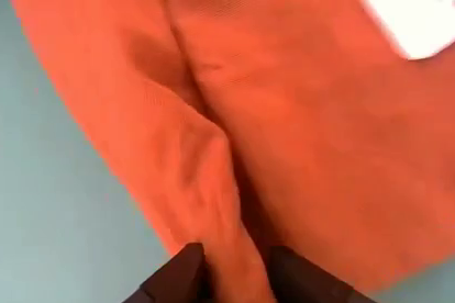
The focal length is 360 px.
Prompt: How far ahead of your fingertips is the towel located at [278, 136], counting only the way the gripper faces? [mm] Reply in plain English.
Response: For the fingertips to be even with the towel located at [278, 136], the arm must advance 26 mm.

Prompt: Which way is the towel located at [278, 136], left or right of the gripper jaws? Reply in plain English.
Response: To bring the tool in line with the towel located at [278, 136], nudge it right.

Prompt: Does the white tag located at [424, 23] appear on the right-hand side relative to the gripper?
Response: Yes

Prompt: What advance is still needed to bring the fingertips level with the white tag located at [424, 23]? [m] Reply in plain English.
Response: The approach-axis offset between the TCP and the white tag located at [424, 23] is 0.025 m.

